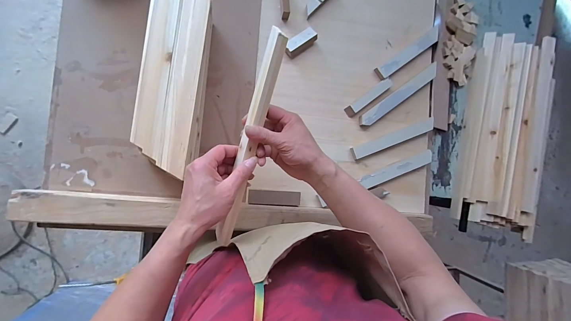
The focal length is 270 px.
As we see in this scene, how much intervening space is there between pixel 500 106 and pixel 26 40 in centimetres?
195.7

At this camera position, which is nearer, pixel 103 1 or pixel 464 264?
pixel 103 1

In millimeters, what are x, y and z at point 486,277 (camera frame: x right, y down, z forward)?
(1267, 737, 1670)

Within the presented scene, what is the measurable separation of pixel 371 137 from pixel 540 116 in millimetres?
478

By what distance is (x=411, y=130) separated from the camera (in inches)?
24.83

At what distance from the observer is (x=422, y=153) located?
0.628m

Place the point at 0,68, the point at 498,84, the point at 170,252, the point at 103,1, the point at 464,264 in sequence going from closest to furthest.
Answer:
the point at 170,252 → the point at 103,1 → the point at 498,84 → the point at 0,68 → the point at 464,264

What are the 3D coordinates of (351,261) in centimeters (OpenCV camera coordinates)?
(11.0, 16.8, 44.2)

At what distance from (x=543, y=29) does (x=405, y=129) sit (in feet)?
1.923

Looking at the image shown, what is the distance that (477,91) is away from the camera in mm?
712

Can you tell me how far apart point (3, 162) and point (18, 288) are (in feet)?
1.944

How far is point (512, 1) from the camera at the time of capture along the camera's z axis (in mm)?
757

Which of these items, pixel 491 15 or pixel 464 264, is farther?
pixel 464 264

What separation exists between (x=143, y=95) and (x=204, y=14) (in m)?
0.183

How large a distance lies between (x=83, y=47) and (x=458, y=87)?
89.6 centimetres

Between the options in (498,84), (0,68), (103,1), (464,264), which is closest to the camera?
(103,1)

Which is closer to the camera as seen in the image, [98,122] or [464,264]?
[98,122]

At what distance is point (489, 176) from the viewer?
685 millimetres

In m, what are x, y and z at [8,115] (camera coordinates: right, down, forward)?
(-1.317, -0.213, 1.261)

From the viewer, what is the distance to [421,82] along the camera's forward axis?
63.8cm

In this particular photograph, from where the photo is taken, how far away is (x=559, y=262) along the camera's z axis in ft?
2.827

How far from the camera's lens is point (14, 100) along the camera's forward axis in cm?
127.0

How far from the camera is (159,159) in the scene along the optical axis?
0.470m
